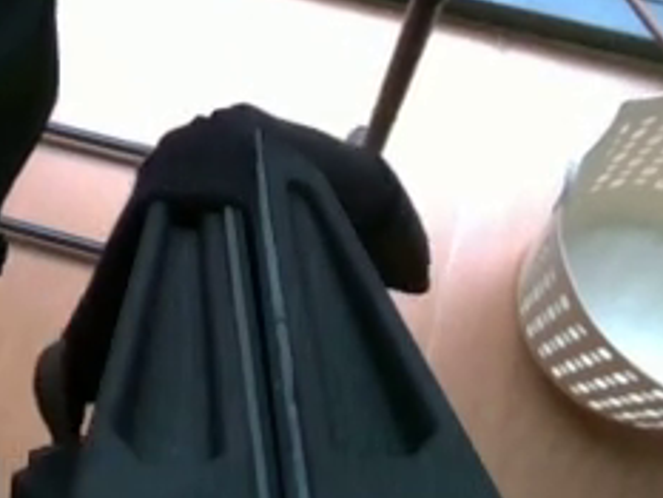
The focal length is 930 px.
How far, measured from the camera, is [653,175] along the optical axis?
1285mm

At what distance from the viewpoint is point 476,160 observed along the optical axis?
1.403 metres

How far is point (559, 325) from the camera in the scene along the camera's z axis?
1159mm

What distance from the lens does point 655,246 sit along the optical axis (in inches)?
53.43

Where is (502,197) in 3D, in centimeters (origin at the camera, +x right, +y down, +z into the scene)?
(23.8, -7.5, 138.8)

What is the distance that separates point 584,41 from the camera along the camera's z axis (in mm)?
1462

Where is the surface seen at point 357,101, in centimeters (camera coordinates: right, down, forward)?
(3.4, -22.5, 141.8)

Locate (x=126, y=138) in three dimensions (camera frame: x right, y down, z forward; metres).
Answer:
(-0.308, -0.167, 1.354)

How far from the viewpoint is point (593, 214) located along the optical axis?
132.6 centimetres

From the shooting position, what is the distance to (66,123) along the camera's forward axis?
53.01 inches

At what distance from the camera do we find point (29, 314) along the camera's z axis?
1266mm

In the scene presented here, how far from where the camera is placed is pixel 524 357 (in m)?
1.315
